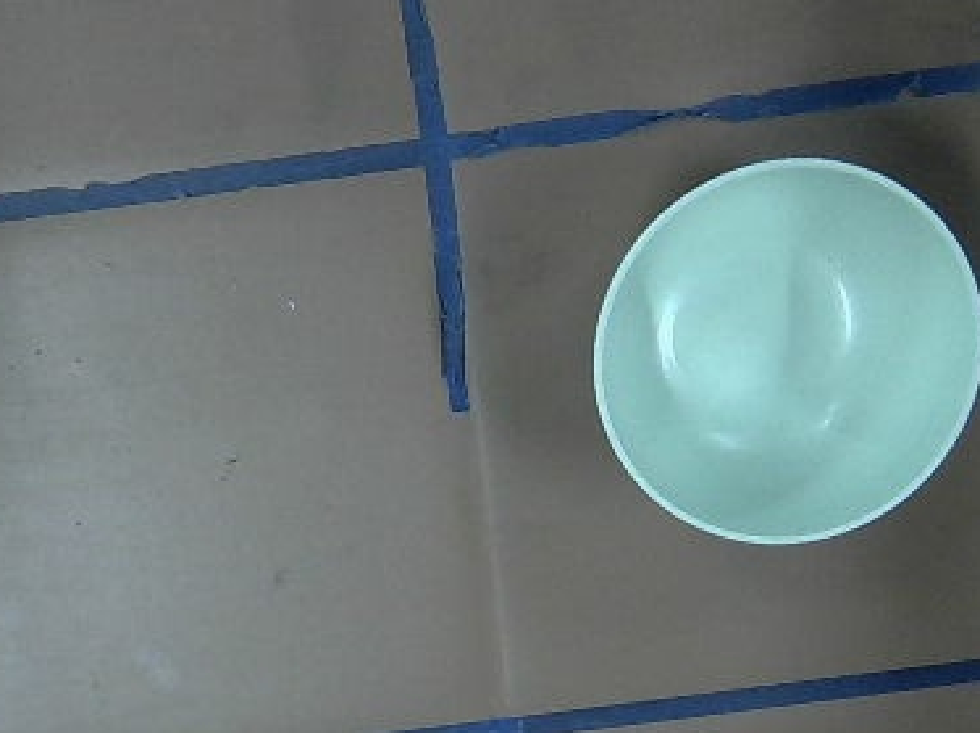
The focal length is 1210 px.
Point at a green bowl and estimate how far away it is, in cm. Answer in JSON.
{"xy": [789, 340], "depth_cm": 47.0}
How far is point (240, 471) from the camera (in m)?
0.482
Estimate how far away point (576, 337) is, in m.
0.474
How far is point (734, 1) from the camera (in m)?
0.447
